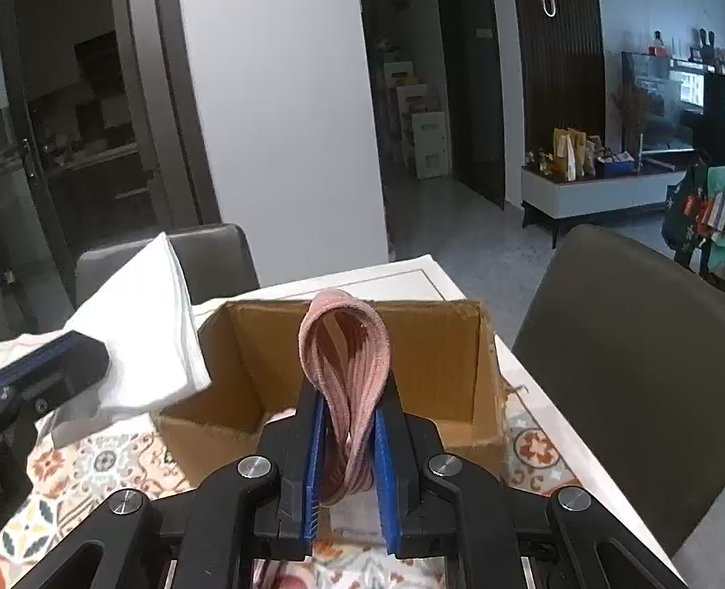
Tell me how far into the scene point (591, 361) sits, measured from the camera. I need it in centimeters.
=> approximately 44.8 cm
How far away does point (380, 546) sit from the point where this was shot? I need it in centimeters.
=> approximately 30.8 cm
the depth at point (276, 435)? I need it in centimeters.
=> approximately 9.5 cm
